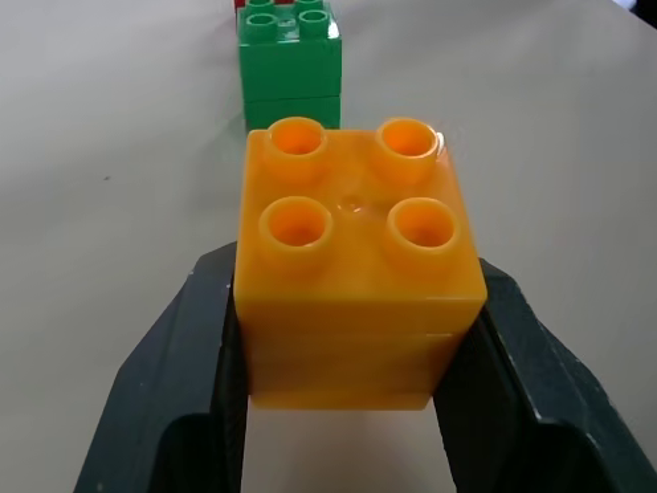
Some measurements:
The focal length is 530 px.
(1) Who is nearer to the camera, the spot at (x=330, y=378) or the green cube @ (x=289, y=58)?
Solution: Going with the spot at (x=330, y=378).
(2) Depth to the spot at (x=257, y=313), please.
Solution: I'd estimate 7.0 cm.
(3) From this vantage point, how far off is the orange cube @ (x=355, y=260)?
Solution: It's roughly 7.1 cm from the lens.
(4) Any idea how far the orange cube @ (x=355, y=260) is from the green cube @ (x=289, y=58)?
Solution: Approximately 11.5 cm.
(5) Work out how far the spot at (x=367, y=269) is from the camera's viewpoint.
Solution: Around 7.0 cm.
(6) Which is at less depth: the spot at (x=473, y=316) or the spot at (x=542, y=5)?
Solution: That's the spot at (x=473, y=316).
